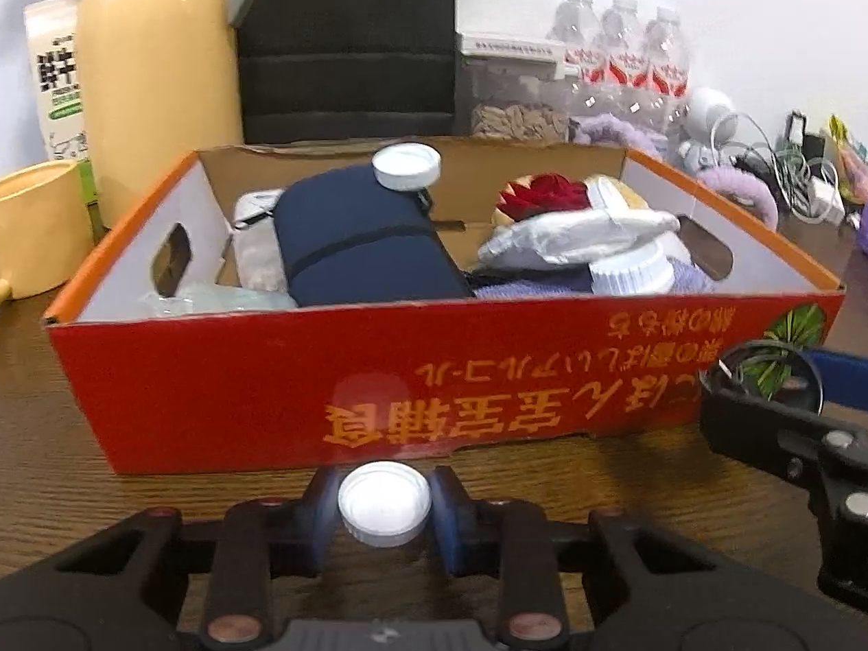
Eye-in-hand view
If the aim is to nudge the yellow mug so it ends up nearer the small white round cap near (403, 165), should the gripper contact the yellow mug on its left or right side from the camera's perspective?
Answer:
left
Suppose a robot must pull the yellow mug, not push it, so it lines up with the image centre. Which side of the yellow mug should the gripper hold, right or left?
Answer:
right
